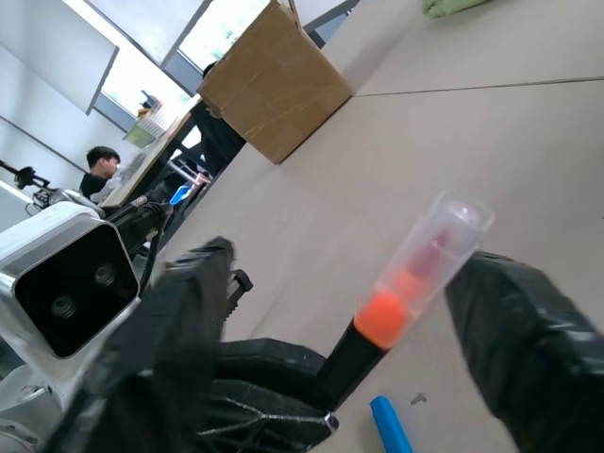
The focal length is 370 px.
Operator: Compared with pixel x=287, y=263, is pixel x=55, y=372 closer to the camera? Return a boolean.
Robot: true
Operator: Let me know the depth of pixel x=54, y=315. Use centimeters.
Robot: 12.6
Operator: What's the z-distance of pixel x=78, y=267 from the camera in centimeters?
Robot: 13.2
Operator: How far is pixel x=209, y=260 from where the picture was taken in centimeters?
Robot: 8.7
Operator: Of pixel x=311, y=125 and pixel x=508, y=273, which sits deeper in the scene?
Robot: pixel x=311, y=125
